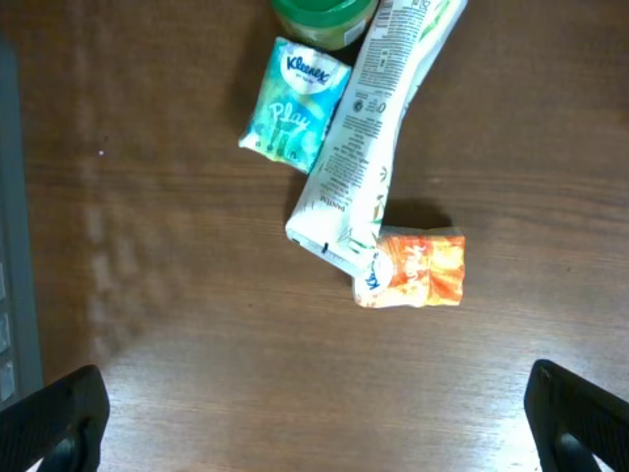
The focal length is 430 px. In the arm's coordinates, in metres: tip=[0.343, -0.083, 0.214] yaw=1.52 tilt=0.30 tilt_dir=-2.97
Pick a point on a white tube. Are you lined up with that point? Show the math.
White tube: pixel (334, 222)
Spot straight below the gripper: (338, 242)
Offset right in the picture: about -0.003 m
Offset up in the picture: about 0.014 m
Picture right, in the arm's axes = (cos(yaw), sin(yaw)) = (cos(1.52), sin(1.52)) = (0.051, 0.999)
Picture up, in the arm's axes = (-sin(yaw), cos(yaw)) = (-0.999, 0.051)
Move = offset right * picture right + offset up * picture up = -0.003 * (0.051, 0.999) + 0.014 * (-0.999, 0.051) = (-0.014, -0.002) m
Goal = tip + move = (0.343, -0.083) + (-0.014, -0.002) = (0.329, -0.085) m
Distance to move = sqrt((-0.014)^2 + (-0.002)^2) = 0.014 m
Lined up (within 0.02 m)? 0.014 < 0.02, so yes
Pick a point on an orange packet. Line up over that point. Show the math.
Orange packet: pixel (413, 277)
Spot straight below the gripper: (338, 242)
Offset right in the picture: about 0.051 m
Offset up in the picture: about -0.024 m
Picture right, in the arm's axes = (cos(yaw), sin(yaw)) = (cos(1.52), sin(1.52)) = (0.051, 0.999)
Picture up, in the arm's axes = (-sin(yaw), cos(yaw)) = (-0.999, 0.051)
Move = offset right * picture right + offset up * picture up = 0.051 * (0.051, 0.999) + (-0.024) * (-0.999, 0.051) = (0.027, 0.050) m
Goal = tip + move = (0.343, -0.083) + (0.027, 0.050) = (0.370, -0.033) m
Distance to move = sqrt(0.027^2 + 0.050^2) = 0.057 m
Already lined up (within 0.02 m)? 0.057 >= 0.02, so no
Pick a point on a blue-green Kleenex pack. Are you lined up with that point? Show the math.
Blue-green Kleenex pack: pixel (305, 79)
Spot straight below the gripper: (338, 242)
Offset right in the picture: about -0.022 m
Offset up in the picture: about 0.103 m
Picture right, in the arm's axes = (cos(yaw), sin(yaw)) = (cos(1.52), sin(1.52)) = (0.051, 0.999)
Picture up, in the arm's axes = (-sin(yaw), cos(yaw)) = (-0.999, 0.051)
Move = offset right * picture right + offset up * picture up = -0.022 * (0.051, 0.999) + 0.103 * (-0.999, 0.051) = (-0.104, -0.017) m
Goal = tip + move = (0.343, -0.083) + (-0.104, -0.017) = (0.239, -0.100) m
Distance to move = sqrt((-0.104)^2 + (-0.017)^2) = 0.105 m
Lined up (within 0.02 m)? 0.105 >= 0.02, so no
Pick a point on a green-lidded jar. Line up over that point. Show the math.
Green-lidded jar: pixel (325, 21)
Spot straight below the gripper: (338, 242)
Offset right in the picture: about -0.007 m
Offset up in the picture: about 0.125 m
Picture right, in the arm's axes = (cos(yaw), sin(yaw)) = (cos(1.52), sin(1.52)) = (0.051, 0.999)
Picture up, in the arm's axes = (-sin(yaw), cos(yaw)) = (-0.999, 0.051)
Move = offset right * picture right + offset up * picture up = -0.007 * (0.051, 0.999) + 0.125 * (-0.999, 0.051) = (-0.125, -0.001) m
Goal = tip + move = (0.343, -0.083) + (-0.125, -0.001) = (0.218, -0.084) m
Distance to move = sqrt((-0.125)^2 + (-0.001)^2) = 0.125 m
Already lined up (within 0.02 m)? 0.125 >= 0.02, so no
